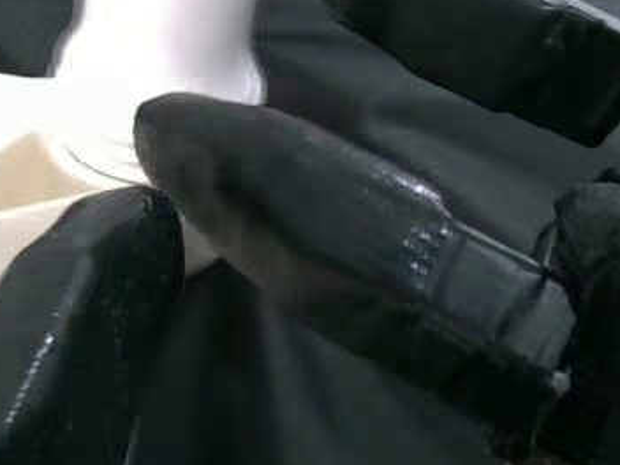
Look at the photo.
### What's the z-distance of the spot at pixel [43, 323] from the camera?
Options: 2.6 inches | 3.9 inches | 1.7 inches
2.6 inches

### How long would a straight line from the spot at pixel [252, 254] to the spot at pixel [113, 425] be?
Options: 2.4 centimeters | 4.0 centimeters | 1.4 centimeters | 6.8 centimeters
2.4 centimeters

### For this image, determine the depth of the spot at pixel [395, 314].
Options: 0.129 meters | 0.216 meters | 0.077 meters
0.077 meters

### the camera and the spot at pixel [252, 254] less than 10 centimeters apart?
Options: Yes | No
Yes

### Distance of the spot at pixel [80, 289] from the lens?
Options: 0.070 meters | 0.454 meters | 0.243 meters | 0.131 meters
0.070 meters

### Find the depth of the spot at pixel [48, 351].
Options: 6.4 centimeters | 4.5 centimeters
6.4 centimeters

